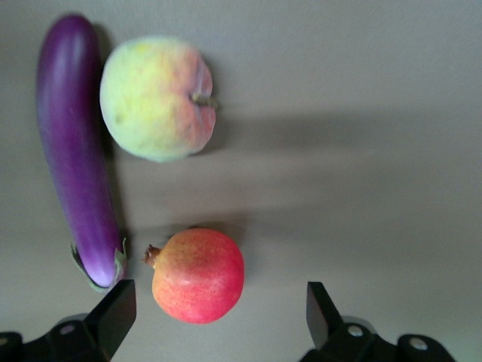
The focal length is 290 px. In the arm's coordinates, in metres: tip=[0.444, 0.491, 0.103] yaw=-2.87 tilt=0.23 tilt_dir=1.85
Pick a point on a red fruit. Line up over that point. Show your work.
Red fruit: pixel (198, 280)
Spot straight below the gripper: (229, 207)
Offset right in the image ≈ -0.022 m
Offset up in the image ≈ -0.030 m
Image right, in the arm's axes = (cos(yaw), sin(yaw)) = (cos(-2.87), sin(-2.87)) = (-0.963, -0.268)
Image up, in the arm's axes = (-sin(yaw), cos(yaw)) = (0.268, -0.963)
Move = offset right × image right + offset up × image up = -0.022 × (-0.963, -0.268) + (-0.030) × (0.268, -0.963) = (0.013, 0.035) m
New position = tip + move = (0.444, 0.491) + (0.013, 0.035) = (0.457, 0.526) m
Length of the move = √(0.013² + 0.035²) = 0.037 m
Lined up already (within 0.02 m)? 0.037 ≥ 0.02, so no
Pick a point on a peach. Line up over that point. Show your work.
Peach: pixel (158, 105)
Spot straight below the gripper: (229, 207)
Offset right in the image ≈ -0.036 m
Offset up in the image ≈ 0.096 m
Image right, in the arm's axes = (cos(yaw), sin(yaw)) = (cos(-2.87), sin(-2.87)) = (-0.963, -0.268)
Image up, in the arm's axes = (-sin(yaw), cos(yaw)) = (0.268, -0.963)
Move = offset right × image right + offset up × image up = -0.036 × (-0.963, -0.268) + 0.096 × (0.268, -0.963) = (0.060, -0.083) m
New position = tip + move = (0.444, 0.491) + (0.060, -0.083) = (0.504, 0.408) m
Length of the move = √(0.060² + (-0.083)²) = 0.102 m
Lined up already (within 0.02 m)? 0.102 ≥ 0.02, so no
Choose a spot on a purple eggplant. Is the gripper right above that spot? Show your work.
Purple eggplant: pixel (69, 72)
Spot straight below the gripper: (229, 207)
Offset right in the image ≈ -0.103 m
Offset up in the image ≈ 0.117 m
Image right, in the arm's axes = (cos(yaw), sin(yaw)) = (cos(-2.87), sin(-2.87)) = (-0.963, -0.268)
Image up, in the arm's axes = (-sin(yaw), cos(yaw)) = (0.268, -0.963)
Move = offset right × image right + offset up × image up = -0.103 × (-0.963, -0.268) + 0.117 × (0.268, -0.963) = (0.131, -0.085) m
New position = tip + move = (0.444, 0.491) + (0.131, -0.085) = (0.575, 0.406) m
Length of the move = √(0.131² + (-0.085)²) = 0.156 m
Lined up (within 0.02 m)? 0.156 ≥ 0.02, so no
